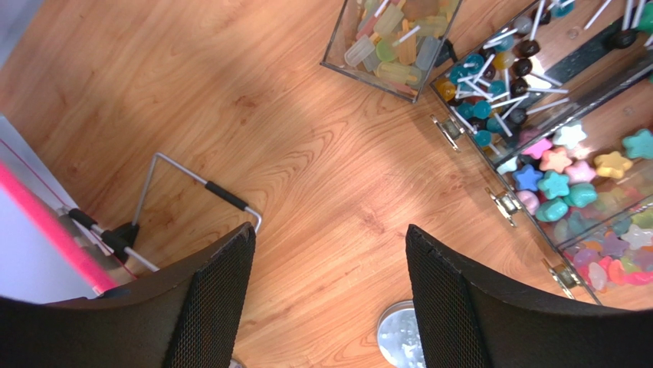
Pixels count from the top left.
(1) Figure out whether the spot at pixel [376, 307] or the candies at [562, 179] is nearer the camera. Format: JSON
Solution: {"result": "candies at [562, 179]"}
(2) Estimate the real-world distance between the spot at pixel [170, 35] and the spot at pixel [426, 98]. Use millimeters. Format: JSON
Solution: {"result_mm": 275}
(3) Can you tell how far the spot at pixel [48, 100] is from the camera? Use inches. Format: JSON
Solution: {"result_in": 16.2}
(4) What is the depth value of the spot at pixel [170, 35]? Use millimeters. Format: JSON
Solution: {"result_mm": 349}
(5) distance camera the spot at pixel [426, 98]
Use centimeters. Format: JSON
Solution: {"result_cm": 30.3}
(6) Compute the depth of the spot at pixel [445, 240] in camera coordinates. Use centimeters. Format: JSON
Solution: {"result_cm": 33.2}
